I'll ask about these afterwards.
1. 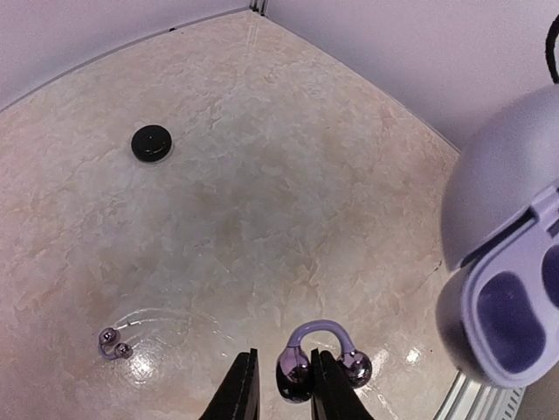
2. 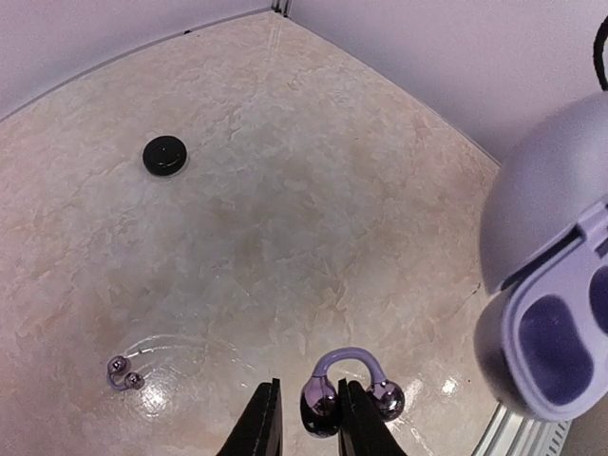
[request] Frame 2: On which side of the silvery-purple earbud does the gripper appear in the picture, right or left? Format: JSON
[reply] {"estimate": "right"}
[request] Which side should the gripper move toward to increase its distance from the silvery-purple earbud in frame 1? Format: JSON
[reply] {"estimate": "right"}
